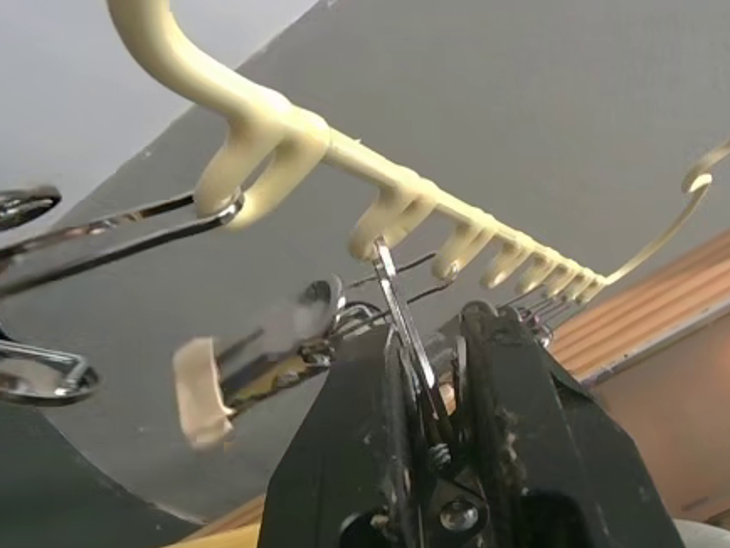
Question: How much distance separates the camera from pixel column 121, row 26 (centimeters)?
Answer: 9.0 cm

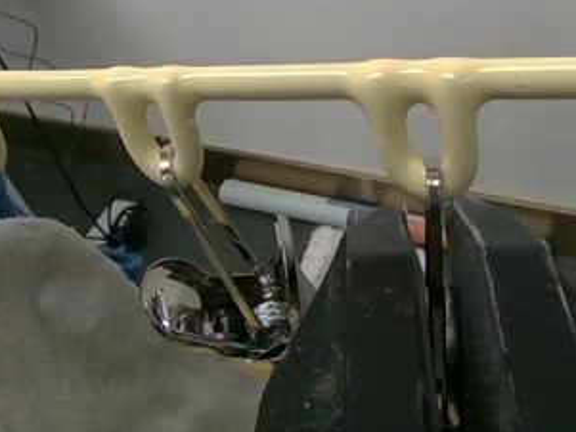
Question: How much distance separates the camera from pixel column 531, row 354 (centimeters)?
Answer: 6.6 cm

